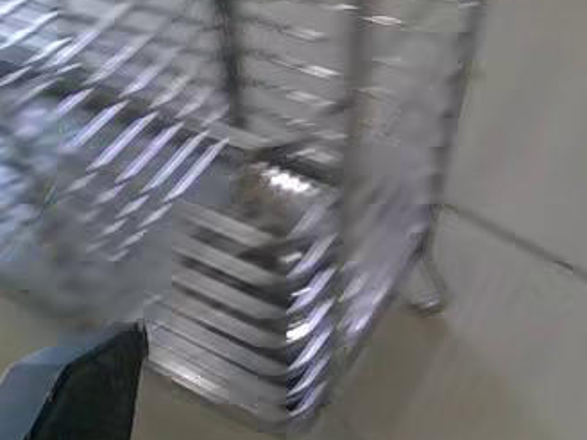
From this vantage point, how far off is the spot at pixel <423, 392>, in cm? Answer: 20.4
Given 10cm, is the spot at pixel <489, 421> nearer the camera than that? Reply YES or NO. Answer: NO.
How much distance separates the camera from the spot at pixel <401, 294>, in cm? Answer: 22.2
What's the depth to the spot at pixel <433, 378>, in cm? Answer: 20.7
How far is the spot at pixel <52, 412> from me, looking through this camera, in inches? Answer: 2.7
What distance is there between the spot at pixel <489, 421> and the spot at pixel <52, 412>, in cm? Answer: 15.6
